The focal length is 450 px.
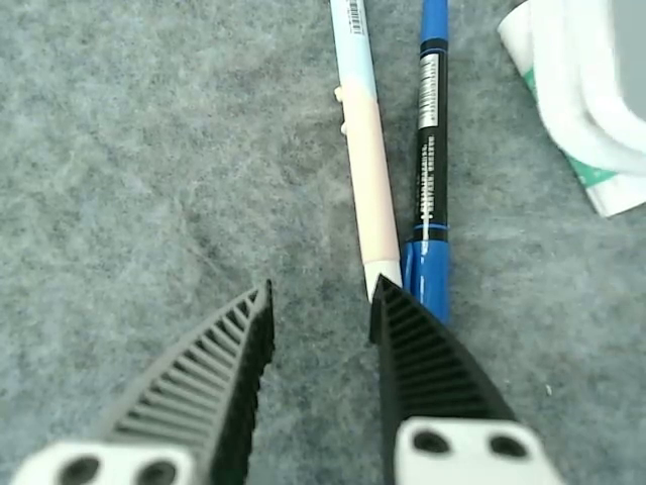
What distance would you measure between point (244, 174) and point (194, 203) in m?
0.021

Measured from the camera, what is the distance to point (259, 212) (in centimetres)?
16.7

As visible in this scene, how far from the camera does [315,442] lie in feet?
0.504

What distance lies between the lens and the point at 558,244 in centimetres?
17.0

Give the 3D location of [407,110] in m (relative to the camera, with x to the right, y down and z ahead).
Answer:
(0.034, -0.055, 0.184)

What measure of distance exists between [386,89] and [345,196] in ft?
0.167

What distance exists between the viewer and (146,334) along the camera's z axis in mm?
157

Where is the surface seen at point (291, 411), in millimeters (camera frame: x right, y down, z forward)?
(-10, 55, 153)

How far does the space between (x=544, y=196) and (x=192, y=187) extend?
0.435 feet

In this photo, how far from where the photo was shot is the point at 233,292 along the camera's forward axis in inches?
6.31

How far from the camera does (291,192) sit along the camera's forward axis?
0.555 feet

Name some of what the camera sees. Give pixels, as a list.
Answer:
- blue pen [433,172]
- cream pen [363,152]
- green-and-white tube [606,182]
- pouch [585,91]

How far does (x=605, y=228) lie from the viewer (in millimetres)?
172

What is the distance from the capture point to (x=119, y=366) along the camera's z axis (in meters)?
0.154

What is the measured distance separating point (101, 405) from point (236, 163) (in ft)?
0.313
